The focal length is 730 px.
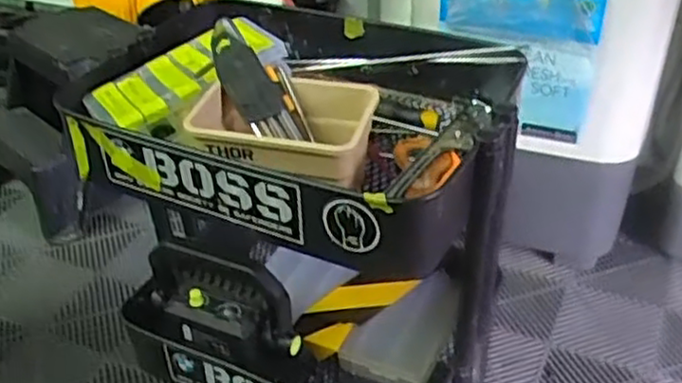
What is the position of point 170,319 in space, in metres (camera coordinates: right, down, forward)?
(-0.209, 0.156, 0.890)

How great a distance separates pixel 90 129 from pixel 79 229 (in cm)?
115.5

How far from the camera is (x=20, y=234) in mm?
1747

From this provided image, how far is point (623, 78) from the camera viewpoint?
1.370 metres

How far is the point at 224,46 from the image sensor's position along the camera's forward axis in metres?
0.709

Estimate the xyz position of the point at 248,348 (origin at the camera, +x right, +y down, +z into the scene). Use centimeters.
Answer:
(-10.8, 18.4, 85.2)

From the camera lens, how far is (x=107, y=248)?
1817 mm

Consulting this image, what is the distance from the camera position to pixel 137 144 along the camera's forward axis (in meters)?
0.685

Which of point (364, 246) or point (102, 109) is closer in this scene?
point (364, 246)

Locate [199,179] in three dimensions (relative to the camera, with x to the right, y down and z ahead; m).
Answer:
(-0.127, -0.011, 0.661)

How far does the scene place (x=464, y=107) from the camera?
0.824m

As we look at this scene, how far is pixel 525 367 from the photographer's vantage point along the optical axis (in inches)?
55.62

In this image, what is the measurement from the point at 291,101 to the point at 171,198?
14.7cm

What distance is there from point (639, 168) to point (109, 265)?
50.36 inches

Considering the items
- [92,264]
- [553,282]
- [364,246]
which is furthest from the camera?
[92,264]

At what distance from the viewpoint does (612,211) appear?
1629 mm

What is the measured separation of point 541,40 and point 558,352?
603mm

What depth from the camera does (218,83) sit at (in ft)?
2.309

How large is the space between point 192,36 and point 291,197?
0.306 metres

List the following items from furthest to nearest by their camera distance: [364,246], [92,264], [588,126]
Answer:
1. [92,264]
2. [588,126]
3. [364,246]

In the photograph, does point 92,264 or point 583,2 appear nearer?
point 583,2

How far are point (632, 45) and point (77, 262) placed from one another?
1.337 meters

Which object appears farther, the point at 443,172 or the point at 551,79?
the point at 551,79
